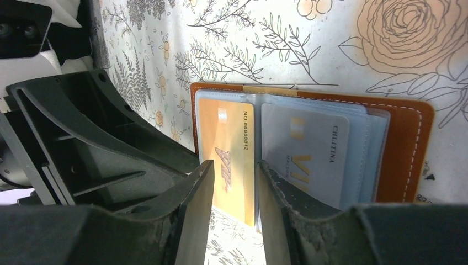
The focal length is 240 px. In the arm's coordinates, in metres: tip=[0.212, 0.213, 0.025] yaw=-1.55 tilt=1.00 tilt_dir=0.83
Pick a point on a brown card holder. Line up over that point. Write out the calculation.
Brown card holder: at (413, 113)
Spot straight below the gripper: (245, 161)
Gap right in the picture: about 0.083 m
Gap up in the picture: about 0.039 m
Picture right, in the arm's axes = (cos(yaw), sin(yaw)) = (cos(-1.55), sin(-1.55)) = (0.021, -1.000)
Picture up, in the arm's axes = (-sin(yaw), cos(yaw)) = (1.000, 0.021)
Move = gap right * picture right + gap up * picture up = 0.083 * (0.021, -1.000) + 0.039 * (1.000, 0.021) = (0.041, -0.082) m
Target = tip + move = (0.212, 0.213) + (0.041, -0.082) = (0.253, 0.131) m
Length of the move = sqrt(0.041^2 + (-0.082)^2) = 0.092 m
Lined up already (within 0.02 m)? 0.092 >= 0.02, so no
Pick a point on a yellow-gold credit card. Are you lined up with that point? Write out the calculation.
Yellow-gold credit card: at (226, 137)
Spot straight below the gripper: (245, 161)
Gap right in the picture: about -0.017 m
Gap up in the picture: about 0.012 m
Picture right, in the arm's axes = (cos(yaw), sin(yaw)) = (cos(-1.55), sin(-1.55)) = (0.021, -1.000)
Picture up, in the arm's axes = (-sin(yaw), cos(yaw)) = (1.000, 0.021)
Move = gap right * picture right + gap up * picture up = -0.017 * (0.021, -1.000) + 0.012 * (1.000, 0.021) = (0.012, 0.017) m
Target = tip + move = (0.212, 0.213) + (0.012, 0.017) = (0.224, 0.230) m
Length of the move = sqrt(0.012^2 + 0.017^2) = 0.021 m
Lined up (within 0.02 m)? 0.021 >= 0.02, so no
